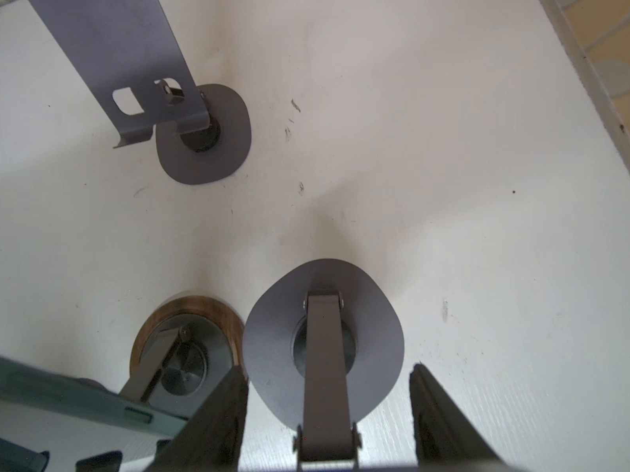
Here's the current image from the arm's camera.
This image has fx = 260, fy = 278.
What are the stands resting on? A white, slightly marked surface
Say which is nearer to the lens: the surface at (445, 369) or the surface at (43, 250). the surface at (445, 369)
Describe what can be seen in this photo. The camera looks down on a white surface with a few small dark marks. Metal stands with flat, rounded bases are on the left and in the middle, and one at the lower left has a brown ring around its base. Black gripper fingers reach in from the bottom edge, on either side of the middle stand.
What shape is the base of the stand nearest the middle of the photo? It is a rounded, flat plate with softly curved corners.
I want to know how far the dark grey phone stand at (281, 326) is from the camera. 14.5 cm
